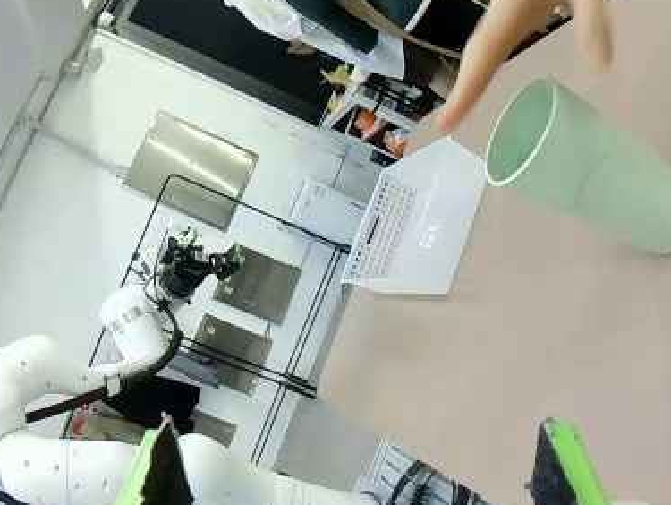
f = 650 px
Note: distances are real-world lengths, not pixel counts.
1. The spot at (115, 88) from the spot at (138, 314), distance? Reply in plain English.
I'd say 3.32 m.
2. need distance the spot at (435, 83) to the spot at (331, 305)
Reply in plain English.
Best guess: 2.06 m.
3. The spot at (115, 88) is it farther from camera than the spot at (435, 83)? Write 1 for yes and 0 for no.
1
